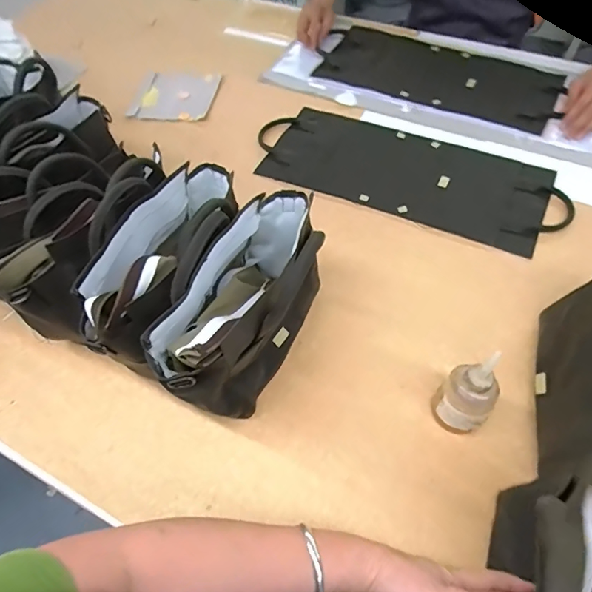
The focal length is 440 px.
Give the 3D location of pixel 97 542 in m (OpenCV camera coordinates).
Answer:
(-0.130, 0.162, 0.290)

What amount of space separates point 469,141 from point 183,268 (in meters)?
0.678

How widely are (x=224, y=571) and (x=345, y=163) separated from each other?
28.22 inches

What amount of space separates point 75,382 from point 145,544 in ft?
1.330

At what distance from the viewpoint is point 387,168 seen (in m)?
0.840

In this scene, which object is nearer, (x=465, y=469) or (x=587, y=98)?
(x=465, y=469)

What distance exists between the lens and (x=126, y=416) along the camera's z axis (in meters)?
0.610

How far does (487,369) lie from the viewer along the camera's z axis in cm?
48.0

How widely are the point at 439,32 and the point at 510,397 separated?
0.961m

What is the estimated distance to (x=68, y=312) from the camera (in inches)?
23.01

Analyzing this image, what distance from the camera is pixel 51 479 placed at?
21.84 inches

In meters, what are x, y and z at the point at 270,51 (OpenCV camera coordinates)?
(-0.063, -0.603, 1.089)

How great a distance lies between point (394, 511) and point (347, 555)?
0.624ft

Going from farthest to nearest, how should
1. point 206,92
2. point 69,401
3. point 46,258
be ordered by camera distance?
point 206,92 → point 69,401 → point 46,258

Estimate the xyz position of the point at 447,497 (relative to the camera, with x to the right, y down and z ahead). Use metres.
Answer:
(0.183, 0.244, 0.534)

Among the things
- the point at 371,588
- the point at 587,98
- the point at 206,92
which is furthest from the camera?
the point at 206,92

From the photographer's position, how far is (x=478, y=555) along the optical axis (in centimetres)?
48.9

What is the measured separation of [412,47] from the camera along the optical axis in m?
1.050

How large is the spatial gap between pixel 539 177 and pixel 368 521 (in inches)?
26.23

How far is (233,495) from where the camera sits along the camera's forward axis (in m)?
0.552

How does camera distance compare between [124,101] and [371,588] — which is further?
[124,101]

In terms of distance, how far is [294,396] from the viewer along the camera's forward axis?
2.015 ft

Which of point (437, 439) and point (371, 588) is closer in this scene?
point (371, 588)
